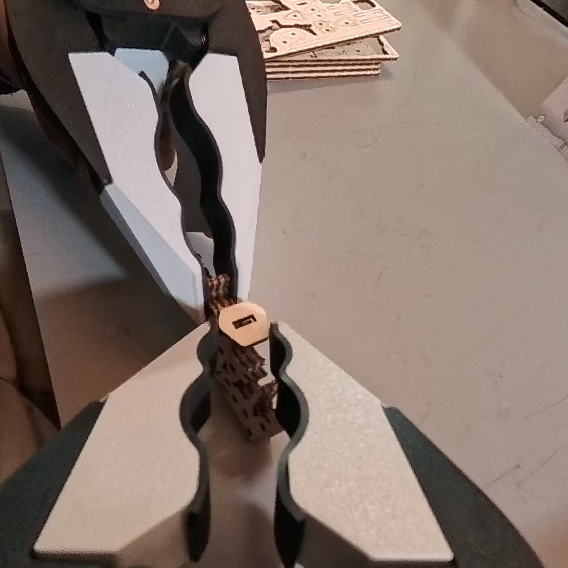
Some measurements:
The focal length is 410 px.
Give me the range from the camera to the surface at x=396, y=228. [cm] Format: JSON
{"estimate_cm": 27.2}
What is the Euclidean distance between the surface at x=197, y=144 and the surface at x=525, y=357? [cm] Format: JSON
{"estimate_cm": 19.7}
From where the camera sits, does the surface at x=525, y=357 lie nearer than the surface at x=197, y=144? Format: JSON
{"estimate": false}
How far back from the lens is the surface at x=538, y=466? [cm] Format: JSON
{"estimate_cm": 18.6}
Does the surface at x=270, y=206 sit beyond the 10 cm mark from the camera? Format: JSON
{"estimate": true}
